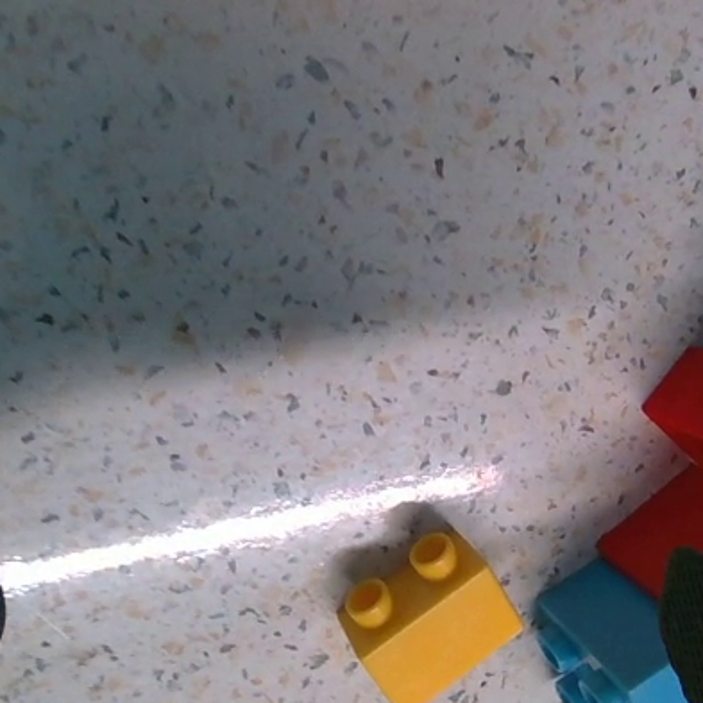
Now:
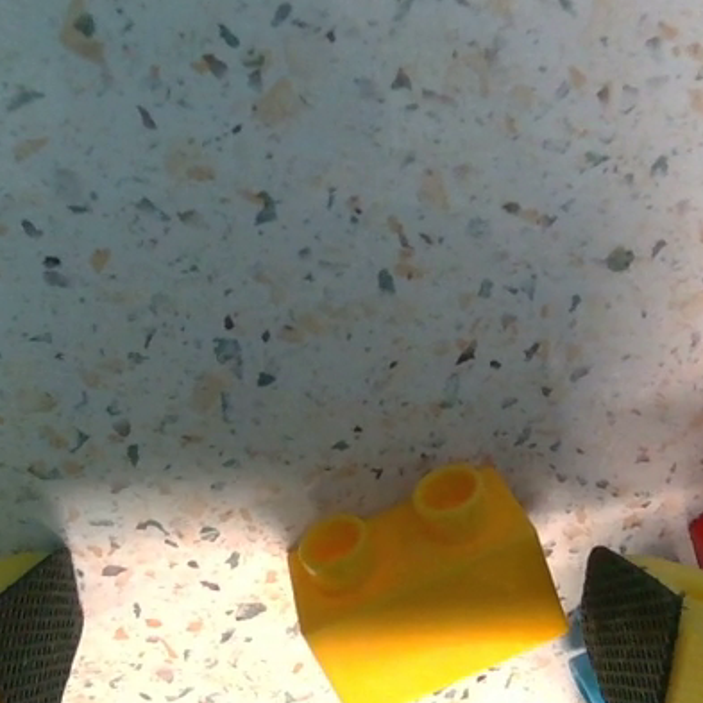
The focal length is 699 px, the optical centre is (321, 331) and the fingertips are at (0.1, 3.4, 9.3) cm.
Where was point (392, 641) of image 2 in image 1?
[416, 654]
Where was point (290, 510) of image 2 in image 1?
[334, 584]
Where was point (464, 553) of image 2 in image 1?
[449, 590]
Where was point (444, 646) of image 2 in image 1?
[448, 655]
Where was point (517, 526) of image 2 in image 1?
[479, 569]
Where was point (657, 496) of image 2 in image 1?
[568, 529]
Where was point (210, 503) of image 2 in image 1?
[283, 589]
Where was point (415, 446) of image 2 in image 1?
[405, 526]
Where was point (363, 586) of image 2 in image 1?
[391, 622]
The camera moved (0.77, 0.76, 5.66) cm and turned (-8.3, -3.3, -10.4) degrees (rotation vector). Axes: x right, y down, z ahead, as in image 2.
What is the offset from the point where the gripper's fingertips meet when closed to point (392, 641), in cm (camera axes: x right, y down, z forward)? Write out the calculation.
Match in image 1: (416, 654)
Lens distortion: small
With the camera's turn undone = (416, 654) rotated by (8.3, 3.3, 10.4) degrees = (402, 555)
Shift in y = 555 - 641 = -86 px
Pixels from centre = 555 - 331 = 224 px
Depth = (focal length · move down - pixels from centre · move ahead) / shift = (699 · 0.76 - 224 · 5.66) / (-86) = (531.24 - 1267.84) / (-86) = -736.6 / (-86) = 8.6 cm
Right of the camera = (x - centre x) · depth / focal length = (392 - 321) · 8.6 / 699 = 0.9 cm
Down from the camera = (y - centre y) · depth / focal length = (641 - 331) · 8.6 / 699 = 3.8 cm
From the fingertips = (right, down, depth) - fingertips = (0.9, 3.8, 8.6) - (0.1, 3.4, 9.3) = (0.8, 0.4, -0.7) cm
Would closing now pinch that exact spot? yes
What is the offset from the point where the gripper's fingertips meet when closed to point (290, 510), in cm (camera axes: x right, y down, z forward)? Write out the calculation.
Match in image 1: (334, 584)
Lens distortion: small
With the camera's turn undone = (334, 584) rotated by (8.3, 3.3, 10.4) degrees = (338, 477)
Shift in x = 338 - 290 = 48 px
Pixels from centre = 338 - 321 = 17 px
Depth = (focal length · move right - pixels from centre · move ahead) / shift = (699 · 0.77 - 17 · 5.66) / 48 = (538.23 - 96.22) / 48 = 442.01 / 48 = 9.2 cm
Right of the camera = (x - centre x) · depth / focal length = (290 - 321) · 9.2 / 699 = -0.4 cm
Down from the camera = (y - centre y) · depth / focal length = (510 - 331) · 9.2 / 699 = 2.4 cm
From the fingertips = (right, down, depth) - fingertips = (-0.4, 2.4, 9.2) - (0.1, 3.4, 9.3) = (-0.5, -1.0, -0.1) cm
Would closing now pinch that exact spot? yes
